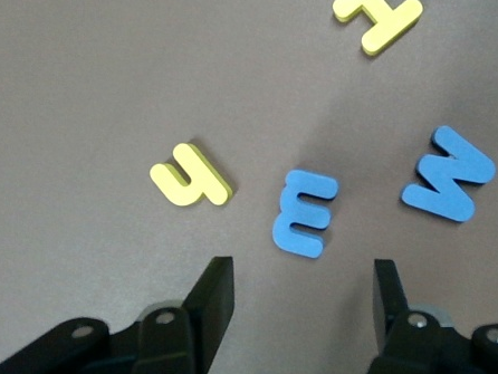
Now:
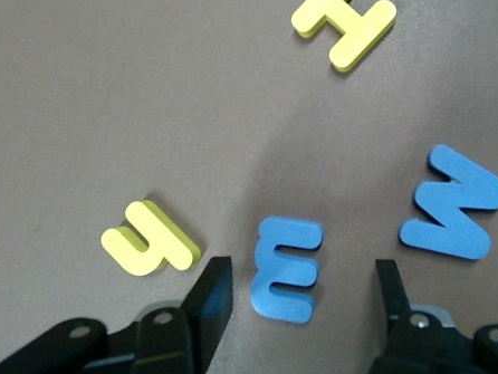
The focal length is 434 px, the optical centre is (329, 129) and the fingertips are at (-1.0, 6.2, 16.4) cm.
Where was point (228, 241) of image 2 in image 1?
[257, 186]
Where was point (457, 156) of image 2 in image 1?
[456, 137]
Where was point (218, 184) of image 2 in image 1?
[253, 137]
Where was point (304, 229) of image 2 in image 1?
[323, 182]
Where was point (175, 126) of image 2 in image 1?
[220, 84]
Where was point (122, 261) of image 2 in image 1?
[166, 192]
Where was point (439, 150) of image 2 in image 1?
[442, 130]
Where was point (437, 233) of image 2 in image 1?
[432, 197]
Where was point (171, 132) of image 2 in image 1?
[216, 88]
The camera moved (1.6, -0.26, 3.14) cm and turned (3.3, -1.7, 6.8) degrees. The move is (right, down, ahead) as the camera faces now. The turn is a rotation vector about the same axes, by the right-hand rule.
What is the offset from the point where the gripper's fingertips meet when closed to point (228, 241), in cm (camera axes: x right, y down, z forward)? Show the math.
In image 1: (257, 186)
Lens distortion: small
With the camera's turn undone = (257, 186) rotated by (-3.3, 1.7, -6.8) degrees = (278, 219)
Parallax in x = 278 - 228 = 50 px
Pixels from centre = 278 - 329 = -51 px
Depth = (focal length · move right - pixels from centre · move ahead) / parallax = (434 · 1.6 - (-51) · 3.14) / 50 = (694.4 - (-160.14)) / 50 = 854.54 / 50 = 17.1 cm
Right of the camera = (x - centre x) · depth / focal length = (228 - 329) · 17.1 / 434 = -4.0 cm
Down from the camera = (y - centre y) · depth / focal length = (241 - 129) · 17.1 / 434 = 4.4 cm
Offset = (right, down, depth) - fingertips = (-4.0, 4.4, 17.1) - (-1.0, 6.2, 16.4) = (-3.0, -1.8, 0.7) cm
Is that point where the fingertips would close? maybe
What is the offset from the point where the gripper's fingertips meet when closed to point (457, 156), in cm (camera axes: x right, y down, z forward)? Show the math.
In image 1: (456, 137)
Lens distortion: small
With the camera's turn undone = (456, 137) rotated by (-3.3, 1.7, -6.8) degrees = (472, 146)
Parallax in x = 472 - 457 = 15 px
Pixels from centre = 472 - 329 = 143 px
Depth = (focal length · move right - pixels from centre · move ahead) / parallax = (434 · 1.6 - 143 · 3.14) / 15 = (694.4 - 449.02) / 15 = 245.38 / 15 = 16.4 cm
Right of the camera = (x - centre x) · depth / focal length = (457 - 329) · 16.4 / 434 = 4.8 cm
Down from the camera = (y - centre y) · depth / focal length = (156 - 129) · 16.4 / 434 = 1.0 cm
Offset = (right, down, depth) - fingertips = (4.8, 1.0, 16.4) - (-1.0, 6.2, 16.4) = (5.8, -5.2, 0.0) cm
Is that point where the fingertips would close? no
